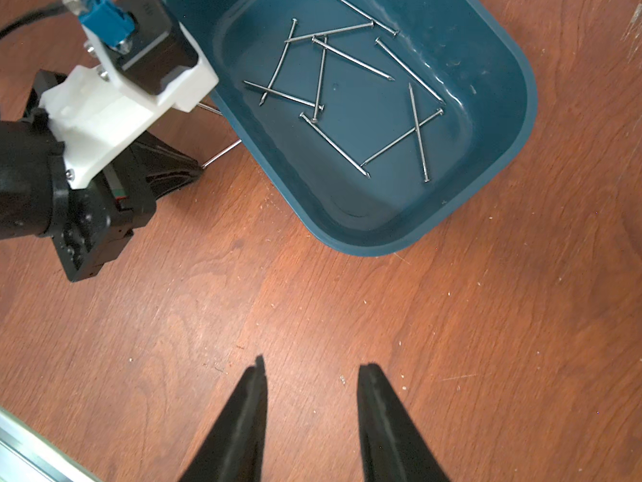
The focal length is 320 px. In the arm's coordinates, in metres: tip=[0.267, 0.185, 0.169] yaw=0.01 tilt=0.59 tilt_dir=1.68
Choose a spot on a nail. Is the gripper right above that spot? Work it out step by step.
Nail: at (316, 41)
Spot straight below the gripper: (332, 298)
Error right in the image: about -0.013 m
Error up in the image: about 0.194 m
Image right, in the arm's axes = (cos(yaw), sin(yaw)) = (cos(0.01), sin(0.01)) = (1.000, 0.010)
Image up, in the arm's axes = (-sin(yaw), cos(yaw)) = (-0.010, 1.000)
Move = error right * image right + error up * image up = -0.013 * (1.000, 0.010) + 0.194 * (-0.010, 1.000) = (-0.015, 0.194) m
Target = tip + move = (0.267, 0.185) + (-0.015, 0.194) = (0.252, 0.379) m
Distance to move = sqrt((-0.015)^2 + 0.194^2) = 0.195 m
Lined up (within 0.02 m)? 0.195 >= 0.02, so no
